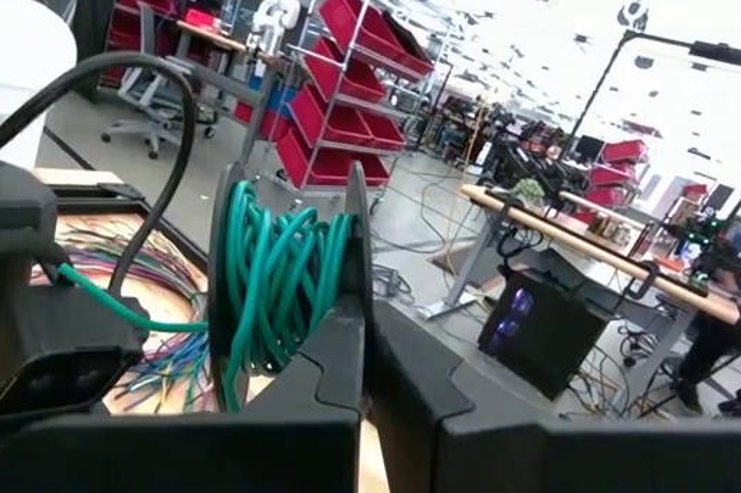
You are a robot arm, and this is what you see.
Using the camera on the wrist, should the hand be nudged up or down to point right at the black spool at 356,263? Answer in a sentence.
Judging by the wrist camera, the tool tip reaches alignment with the black spool at 356,263 by moving up.

